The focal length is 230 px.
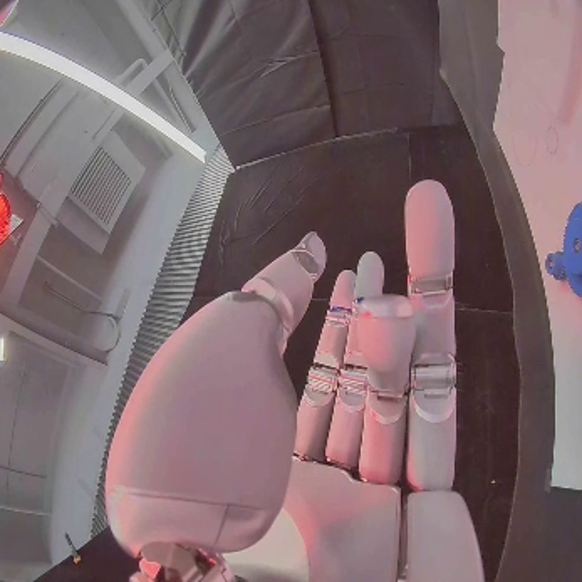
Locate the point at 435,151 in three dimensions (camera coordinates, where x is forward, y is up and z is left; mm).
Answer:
(896, 539, -670)

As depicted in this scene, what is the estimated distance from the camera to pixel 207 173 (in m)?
1.60

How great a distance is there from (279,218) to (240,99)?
585 mm

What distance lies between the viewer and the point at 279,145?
125.2cm

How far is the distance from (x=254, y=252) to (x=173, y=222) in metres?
0.88

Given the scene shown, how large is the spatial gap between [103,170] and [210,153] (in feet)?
2.86

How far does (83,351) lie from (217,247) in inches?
45.88

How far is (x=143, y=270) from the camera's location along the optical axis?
1.43m

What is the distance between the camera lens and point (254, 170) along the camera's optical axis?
1.32 m

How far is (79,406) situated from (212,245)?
1285mm

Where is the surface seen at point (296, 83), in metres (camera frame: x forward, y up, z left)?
(0.966, 0.816, -0.032)

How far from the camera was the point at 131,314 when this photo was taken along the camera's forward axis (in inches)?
51.23

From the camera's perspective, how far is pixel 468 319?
0.64 metres

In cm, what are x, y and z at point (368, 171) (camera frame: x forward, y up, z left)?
(98.5, 44.6, -35.4)

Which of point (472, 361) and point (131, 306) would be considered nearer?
point (472, 361)

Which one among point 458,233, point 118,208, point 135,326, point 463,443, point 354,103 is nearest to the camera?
point 463,443

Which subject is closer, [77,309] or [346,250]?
[346,250]

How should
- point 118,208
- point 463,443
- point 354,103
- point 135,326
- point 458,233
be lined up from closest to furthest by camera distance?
point 463,443
point 458,233
point 354,103
point 135,326
point 118,208

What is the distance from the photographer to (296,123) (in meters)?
1.14

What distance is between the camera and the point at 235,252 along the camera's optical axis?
1.10 metres

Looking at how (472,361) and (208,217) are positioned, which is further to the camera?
(208,217)

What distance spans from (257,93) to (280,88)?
0.407ft

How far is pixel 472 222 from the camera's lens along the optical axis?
72.7 cm
